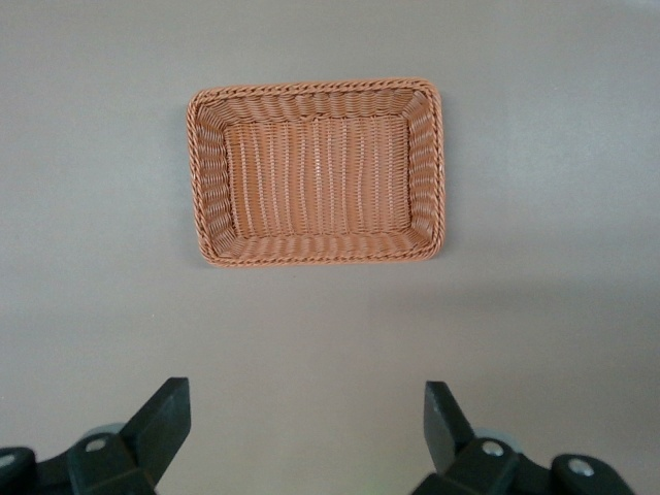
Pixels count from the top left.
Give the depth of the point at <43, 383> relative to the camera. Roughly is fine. about 66 centimeters
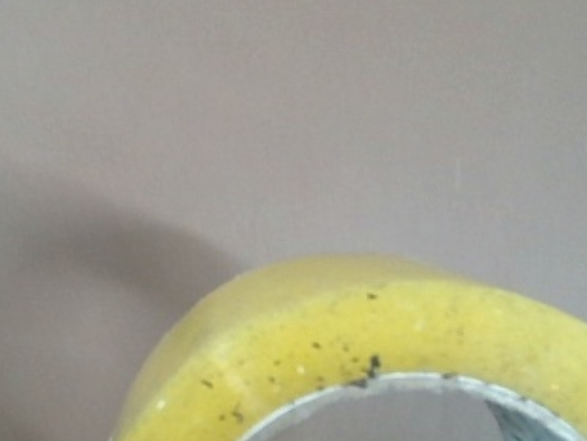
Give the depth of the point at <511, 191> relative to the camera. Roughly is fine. about 30 centimeters
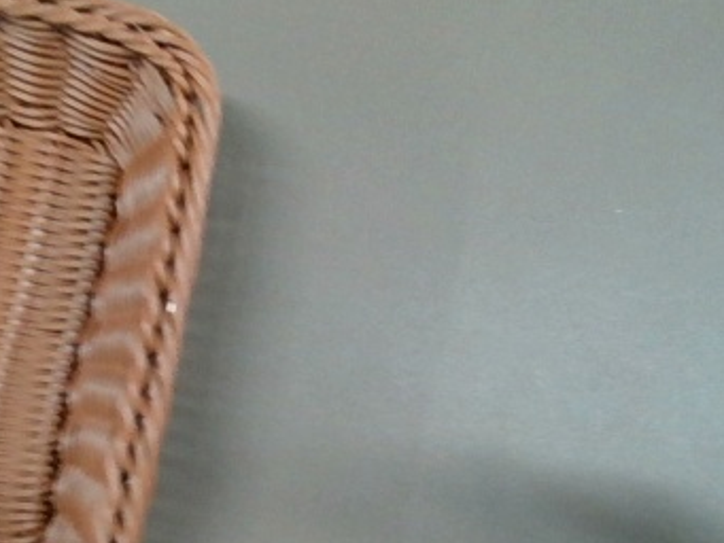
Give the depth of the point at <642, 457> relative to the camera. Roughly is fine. about 38 centimeters
